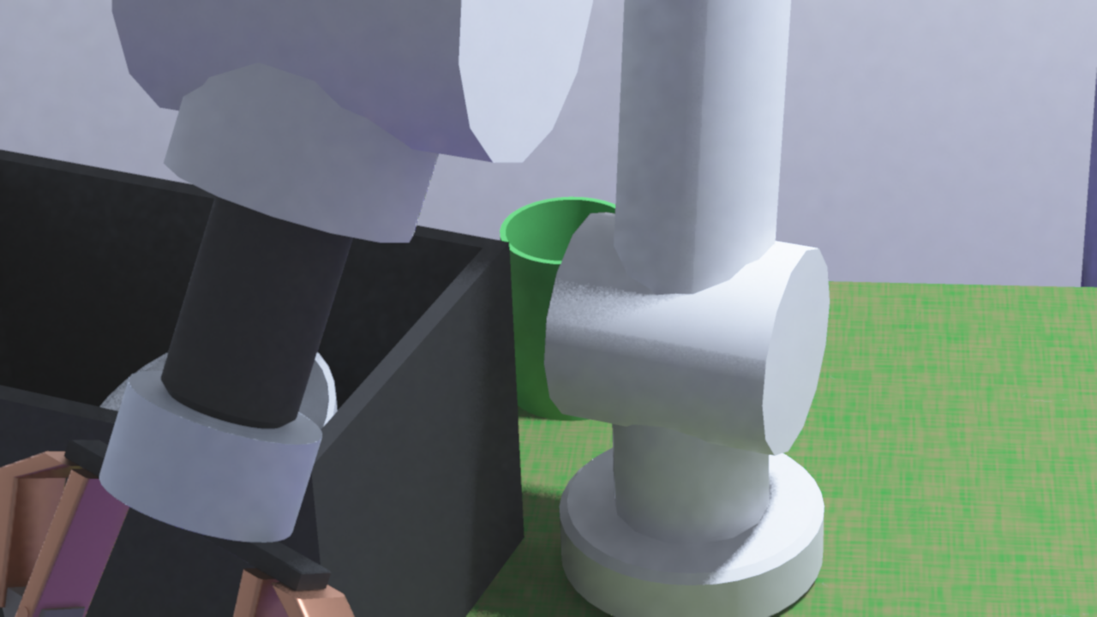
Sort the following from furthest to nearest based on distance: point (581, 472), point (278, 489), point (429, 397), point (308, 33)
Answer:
point (581, 472) > point (429, 397) > point (278, 489) > point (308, 33)

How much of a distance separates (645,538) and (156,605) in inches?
9.52

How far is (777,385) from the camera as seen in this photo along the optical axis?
1236mm

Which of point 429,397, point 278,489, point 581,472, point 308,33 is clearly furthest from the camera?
point 581,472

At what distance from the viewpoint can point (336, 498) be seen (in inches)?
45.16

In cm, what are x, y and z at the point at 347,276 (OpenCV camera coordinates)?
(-9.7, -1.6, 131.3)

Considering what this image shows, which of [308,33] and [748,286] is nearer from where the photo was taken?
[308,33]

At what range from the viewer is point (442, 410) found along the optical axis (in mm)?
1236

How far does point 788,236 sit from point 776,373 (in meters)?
0.683

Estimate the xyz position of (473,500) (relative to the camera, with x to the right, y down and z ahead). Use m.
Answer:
(-0.036, 0.091, 1.290)

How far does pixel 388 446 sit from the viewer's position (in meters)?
1.188

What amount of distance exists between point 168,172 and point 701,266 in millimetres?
791

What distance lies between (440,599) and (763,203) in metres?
0.240

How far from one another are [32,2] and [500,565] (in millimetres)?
716

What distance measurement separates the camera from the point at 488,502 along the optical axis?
1.308 metres

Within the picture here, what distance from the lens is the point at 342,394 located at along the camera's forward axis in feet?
4.434

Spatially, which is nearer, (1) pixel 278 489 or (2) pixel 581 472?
(1) pixel 278 489

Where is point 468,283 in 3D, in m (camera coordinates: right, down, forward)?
(-0.037, -0.012, 1.243)

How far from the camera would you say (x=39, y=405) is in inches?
45.95

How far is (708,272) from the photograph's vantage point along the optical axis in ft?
4.020

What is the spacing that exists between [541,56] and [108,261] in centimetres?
63.9

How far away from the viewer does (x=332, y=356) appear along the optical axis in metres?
1.342
